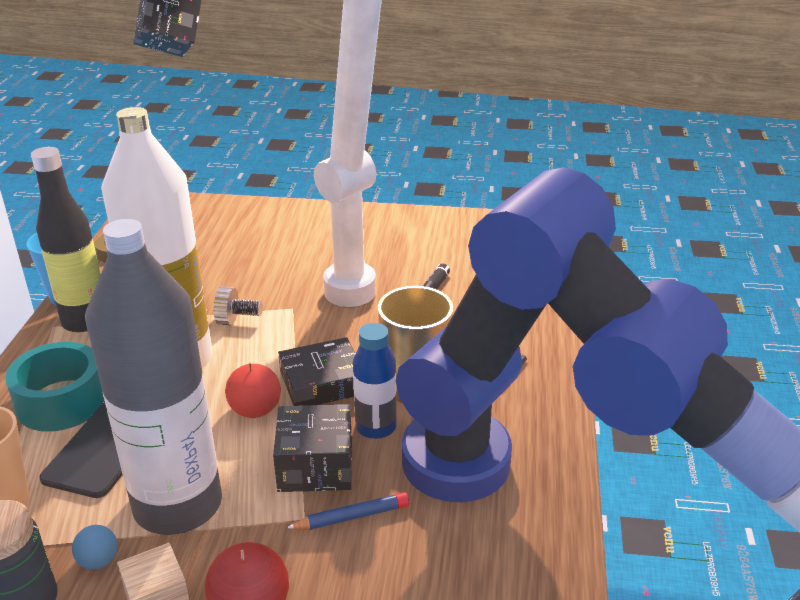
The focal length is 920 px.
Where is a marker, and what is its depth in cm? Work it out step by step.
Location: (352, 512)
Edges: (288, 527), (408, 499)
Apparent size = √((408 − 288)² + (527 − 499)²) = 123 px
Real size ≈ 11.8 cm
Distance = focal length × real size / apparent size = 920 × 11.8 / 123 = 88.3 cm
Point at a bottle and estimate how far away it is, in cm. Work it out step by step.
Location: (64, 242)
Edges: (40, 245), (90, 232)
Apparent size = √((90 − 40)² + (245 − 232)²) = 52 px
Real size ≈ 5.9 cm
Distance = focal length × real size / apparent size = 920 × 5.9 / 52 = 104.4 cm
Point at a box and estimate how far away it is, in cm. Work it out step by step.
Location: (313, 448)
Edges: (311, 405), (313, 490)
Apparent size = √((313 − 311)² + (490 − 405)²) = 85 px
Real size ≈ 8.6 cm
Distance = focal length × real size / apparent size = 920 × 8.6 / 85 = 93.1 cm
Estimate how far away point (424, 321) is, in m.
1.066
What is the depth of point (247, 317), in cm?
117.4
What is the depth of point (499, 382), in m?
0.867
